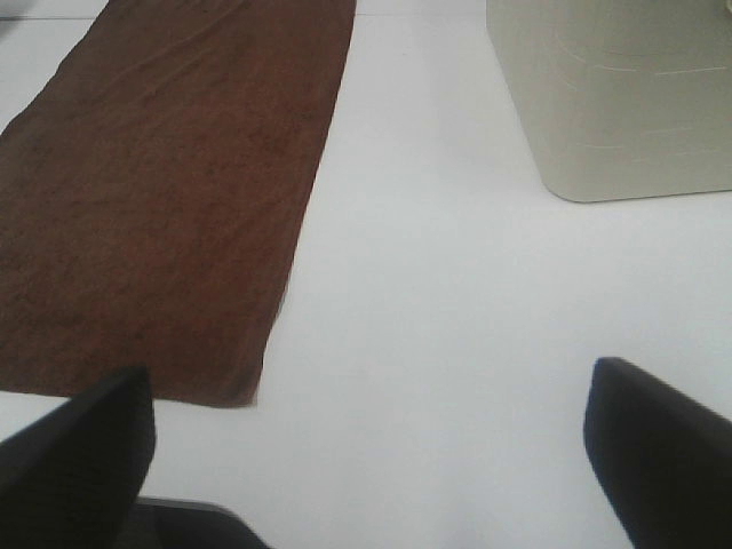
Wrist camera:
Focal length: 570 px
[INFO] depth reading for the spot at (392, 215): 476 mm
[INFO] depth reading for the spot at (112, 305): 433 mm
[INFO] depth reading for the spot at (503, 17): 555 mm
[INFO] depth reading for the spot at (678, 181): 452 mm
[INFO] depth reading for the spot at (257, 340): 407 mm
